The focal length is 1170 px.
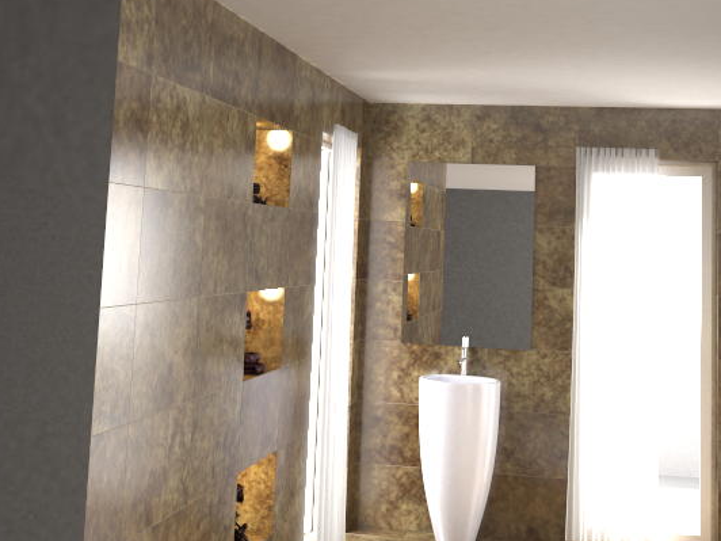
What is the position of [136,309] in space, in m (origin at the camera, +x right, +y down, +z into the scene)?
(-0.69, 0.11, 3.67)

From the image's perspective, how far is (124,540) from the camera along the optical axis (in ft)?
12.2

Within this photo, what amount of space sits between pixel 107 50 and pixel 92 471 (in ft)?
3.93

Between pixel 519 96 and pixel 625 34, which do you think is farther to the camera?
pixel 519 96

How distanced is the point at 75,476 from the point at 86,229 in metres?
0.69

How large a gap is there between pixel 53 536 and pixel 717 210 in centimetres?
457

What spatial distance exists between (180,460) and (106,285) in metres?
0.95

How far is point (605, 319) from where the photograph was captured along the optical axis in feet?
22.4

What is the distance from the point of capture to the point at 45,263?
3.43m

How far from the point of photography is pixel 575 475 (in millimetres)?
6863

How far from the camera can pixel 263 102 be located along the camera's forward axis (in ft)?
16.0

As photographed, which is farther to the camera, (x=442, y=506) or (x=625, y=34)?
(x=442, y=506)

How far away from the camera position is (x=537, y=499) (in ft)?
22.9

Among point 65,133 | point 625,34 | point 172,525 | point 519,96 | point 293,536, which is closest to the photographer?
point 65,133

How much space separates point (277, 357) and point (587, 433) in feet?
7.45

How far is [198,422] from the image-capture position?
4321 mm

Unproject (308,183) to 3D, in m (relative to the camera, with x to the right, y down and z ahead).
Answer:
(-0.25, -0.43, 5.71)

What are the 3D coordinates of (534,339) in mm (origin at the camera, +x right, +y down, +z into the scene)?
(1015, 390, 6950)

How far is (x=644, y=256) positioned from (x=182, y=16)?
12.3ft

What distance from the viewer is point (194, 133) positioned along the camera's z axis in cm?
407

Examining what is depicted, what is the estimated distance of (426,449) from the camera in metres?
6.73

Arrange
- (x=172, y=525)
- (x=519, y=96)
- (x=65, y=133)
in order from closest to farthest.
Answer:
(x=65, y=133), (x=172, y=525), (x=519, y=96)

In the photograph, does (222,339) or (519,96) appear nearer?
(222,339)
